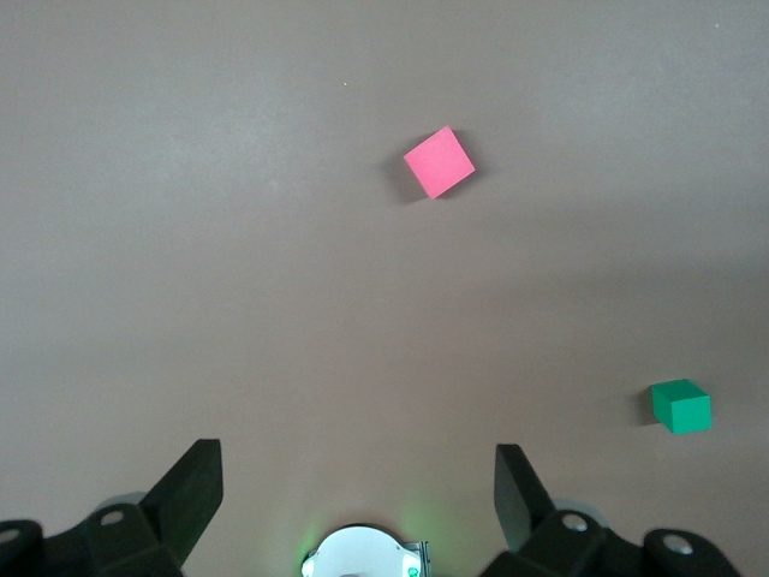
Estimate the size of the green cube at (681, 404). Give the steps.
Real size ≈ 6.9 cm
Edges: (678, 380), (685, 432)
Apparent size = √((685 - 678)² + (432 - 380)²) = 52 px
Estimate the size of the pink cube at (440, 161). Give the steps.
Real size ≈ 6.0 cm
Edges: (417, 177), (462, 147)
Apparent size = √((462 - 417)² + (177 - 147)²) = 54 px
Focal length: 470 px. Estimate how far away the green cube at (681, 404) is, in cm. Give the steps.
Distance from the camera = focal length × real size / apparent size = 470 × 6.9 / 52 = 62.4 cm
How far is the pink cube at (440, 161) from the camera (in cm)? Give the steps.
Distance from the camera = focal length × real size / apparent size = 470 × 6.0 / 54 = 52.2 cm
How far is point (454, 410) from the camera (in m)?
0.666
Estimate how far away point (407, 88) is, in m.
0.560
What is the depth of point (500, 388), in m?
0.656
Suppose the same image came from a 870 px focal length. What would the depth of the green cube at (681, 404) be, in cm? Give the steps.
Distance from the camera = focal length × real size / apparent size = 870 × 6.9 / 52 = 115.4 cm
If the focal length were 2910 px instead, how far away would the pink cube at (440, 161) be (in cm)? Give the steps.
Distance from the camera = focal length × real size / apparent size = 2910 × 6.0 / 54 = 323.3 cm
